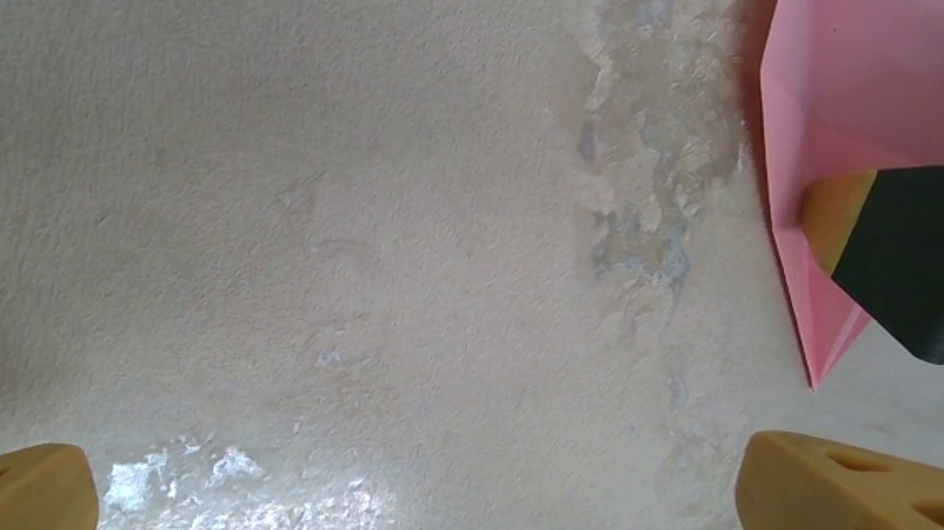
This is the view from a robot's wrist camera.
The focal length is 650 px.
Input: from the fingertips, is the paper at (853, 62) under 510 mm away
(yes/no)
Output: yes
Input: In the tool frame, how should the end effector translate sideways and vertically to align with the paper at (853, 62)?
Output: right by 160 mm, up by 24 mm
